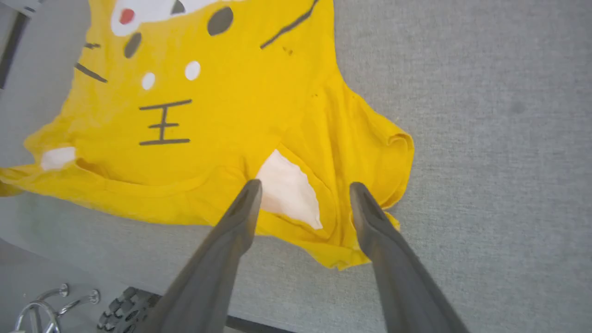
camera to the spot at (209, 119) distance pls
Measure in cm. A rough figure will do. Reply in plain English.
Looks like 20 centimetres.
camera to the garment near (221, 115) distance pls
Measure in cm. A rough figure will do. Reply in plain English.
Looks like 19 centimetres.
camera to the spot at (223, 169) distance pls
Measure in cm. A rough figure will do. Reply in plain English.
Looks like 18 centimetres.
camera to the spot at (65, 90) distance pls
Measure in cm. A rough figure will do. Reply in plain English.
Looks like 28 centimetres.
